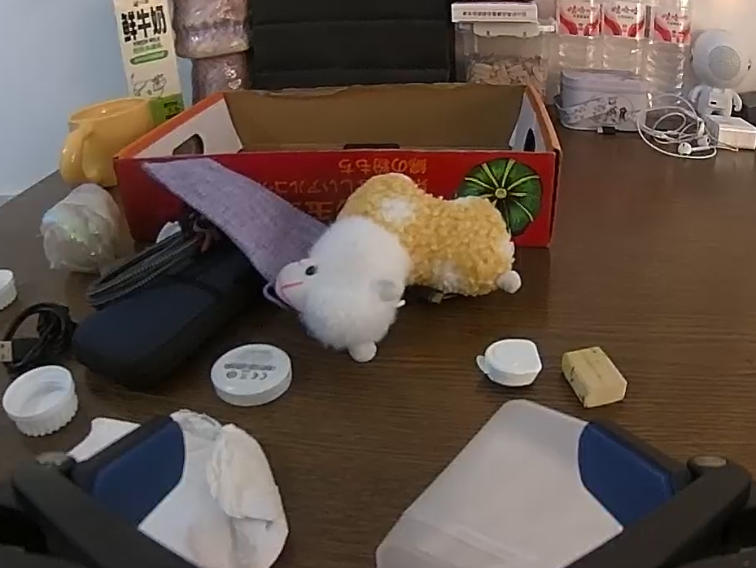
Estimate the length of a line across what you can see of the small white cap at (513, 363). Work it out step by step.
True size ≈ 3.3 cm
Opposite edges: (476, 363), (542, 363)
Size in the image = 542 - 476 = 66 px
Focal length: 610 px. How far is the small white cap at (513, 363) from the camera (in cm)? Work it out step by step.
Depth = focal length × true size / size in the image = 610 × 3.3 / 66 = 30.5 cm
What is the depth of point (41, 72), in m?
0.95
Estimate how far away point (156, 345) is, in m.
0.30
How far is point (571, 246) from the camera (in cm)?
42.5
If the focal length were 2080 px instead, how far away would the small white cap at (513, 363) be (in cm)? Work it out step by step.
Depth = focal length × true size / size in the image = 2080 × 3.3 / 66 = 104.0 cm
